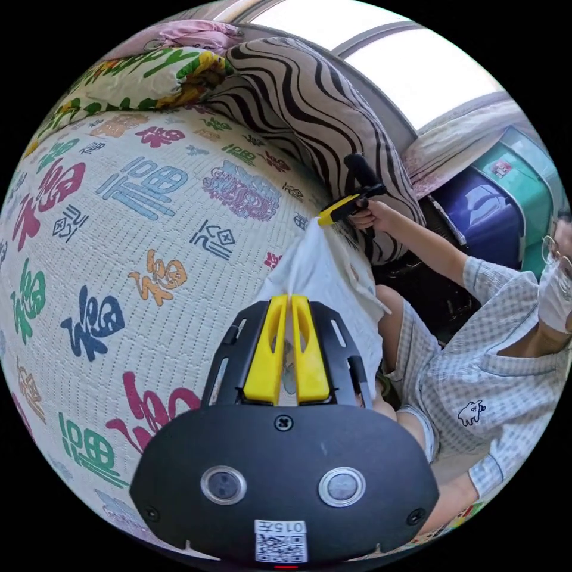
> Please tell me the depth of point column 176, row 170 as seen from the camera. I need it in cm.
about 27.0 centimetres
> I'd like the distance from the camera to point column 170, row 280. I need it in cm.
about 21.4 centimetres
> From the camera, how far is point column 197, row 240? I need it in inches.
about 10.3 inches
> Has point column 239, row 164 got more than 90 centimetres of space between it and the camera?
no
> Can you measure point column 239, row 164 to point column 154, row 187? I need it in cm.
about 28.0 centimetres
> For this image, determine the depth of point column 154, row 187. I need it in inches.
about 8.9 inches
